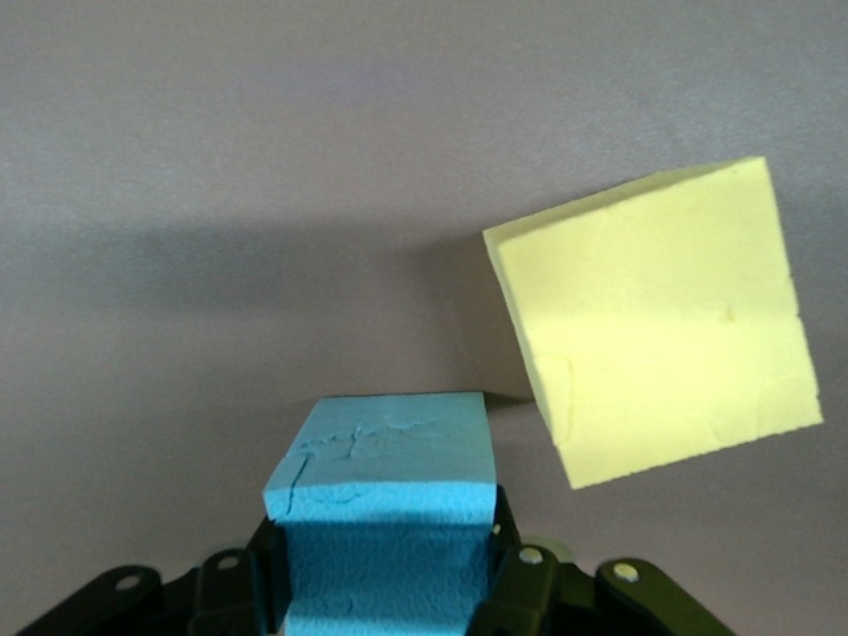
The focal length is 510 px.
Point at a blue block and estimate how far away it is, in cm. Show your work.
Pixel: (380, 489)
Endpoints: (269, 515), (493, 513)
Size in the image = √((493 − 269)² + (515 − 513)²) = 224 px
Real size ≈ 5.5 cm
Distance = focal length × real size / size in the image = 510 × 5.5 / 224 = 12.5 cm
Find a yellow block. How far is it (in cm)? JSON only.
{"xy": [649, 290], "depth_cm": 11.3}
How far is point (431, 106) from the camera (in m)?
0.161
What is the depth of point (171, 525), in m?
0.199
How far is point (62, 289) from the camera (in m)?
0.182
